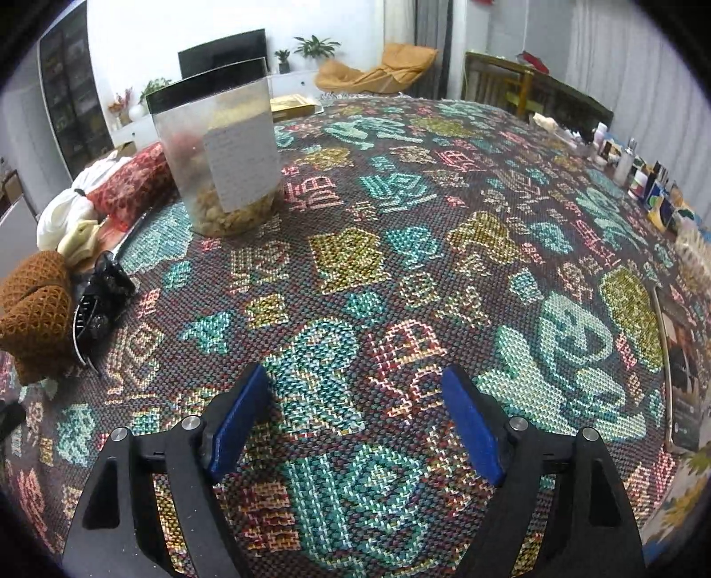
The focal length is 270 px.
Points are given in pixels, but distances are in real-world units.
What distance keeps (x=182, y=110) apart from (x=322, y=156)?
0.176 m

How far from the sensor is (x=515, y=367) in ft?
0.394

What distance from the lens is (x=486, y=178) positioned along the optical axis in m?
0.244

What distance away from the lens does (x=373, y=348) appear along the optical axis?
13.3cm

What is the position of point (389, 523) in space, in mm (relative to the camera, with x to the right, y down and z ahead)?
(15, 91, 81)

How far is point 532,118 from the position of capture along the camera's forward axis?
2.085ft

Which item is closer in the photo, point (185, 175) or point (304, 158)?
point (185, 175)

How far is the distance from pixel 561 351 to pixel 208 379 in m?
0.195

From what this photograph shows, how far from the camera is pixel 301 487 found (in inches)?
3.59

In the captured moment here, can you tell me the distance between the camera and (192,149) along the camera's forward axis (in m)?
0.133

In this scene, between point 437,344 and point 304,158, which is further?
point 304,158

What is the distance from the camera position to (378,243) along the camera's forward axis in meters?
0.180

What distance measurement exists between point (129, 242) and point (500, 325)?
30.7 cm

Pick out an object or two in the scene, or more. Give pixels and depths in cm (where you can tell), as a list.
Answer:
- black lid (210, 85): 10.8 cm
- black hair clip (100, 307)

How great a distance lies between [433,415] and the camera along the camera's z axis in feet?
0.362

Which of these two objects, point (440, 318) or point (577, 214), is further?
point (577, 214)

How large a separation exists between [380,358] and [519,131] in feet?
1.776

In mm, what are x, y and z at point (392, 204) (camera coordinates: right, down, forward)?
(32, -71, 208)
